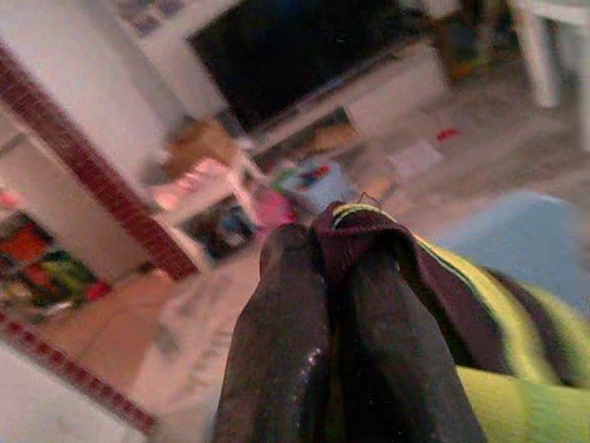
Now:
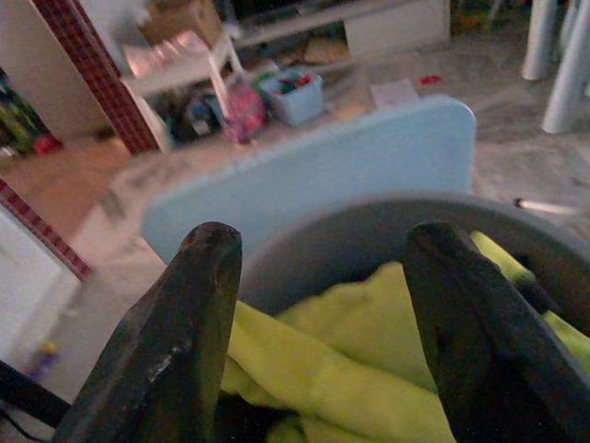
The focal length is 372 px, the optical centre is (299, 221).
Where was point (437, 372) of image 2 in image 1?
on the gripper
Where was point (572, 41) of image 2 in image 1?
[585, 64]
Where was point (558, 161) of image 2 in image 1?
out of view
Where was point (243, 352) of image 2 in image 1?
out of view
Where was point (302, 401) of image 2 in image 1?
out of view
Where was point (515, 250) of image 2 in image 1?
out of view
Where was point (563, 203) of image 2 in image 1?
out of view
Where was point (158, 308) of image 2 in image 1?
on the gripper
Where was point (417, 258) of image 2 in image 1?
on the gripper
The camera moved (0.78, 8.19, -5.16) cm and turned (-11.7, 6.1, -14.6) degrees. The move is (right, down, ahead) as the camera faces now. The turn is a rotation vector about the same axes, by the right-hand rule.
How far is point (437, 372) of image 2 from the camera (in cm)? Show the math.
Match in image 1: it moves with the camera, so can't triangulate
Estimated depth ~ 8.2 cm
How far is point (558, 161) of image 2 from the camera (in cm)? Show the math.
Match in image 1: out of view, so can't triangulate
Estimated depth ~ 116.8 cm
